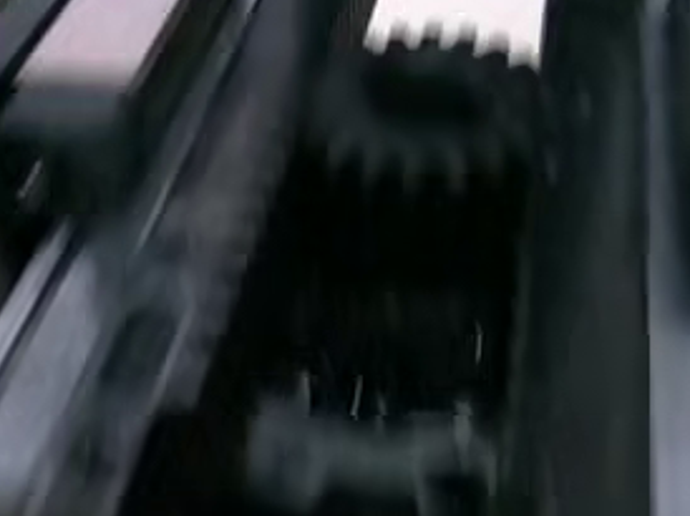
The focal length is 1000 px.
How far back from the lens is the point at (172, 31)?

Along the camera's viewing axis, the point at (172, 31) is 61mm out.

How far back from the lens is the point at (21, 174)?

Along the camera's viewing axis, the point at (21, 174) is 57mm out.

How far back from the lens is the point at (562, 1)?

Along the camera's viewing axis, the point at (562, 1) is 71mm out.

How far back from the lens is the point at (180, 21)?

Along the camera's viewing axis, the point at (180, 21) is 62mm out.

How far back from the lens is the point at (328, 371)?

Along the camera's viewing axis, the point at (328, 371) is 65mm out.

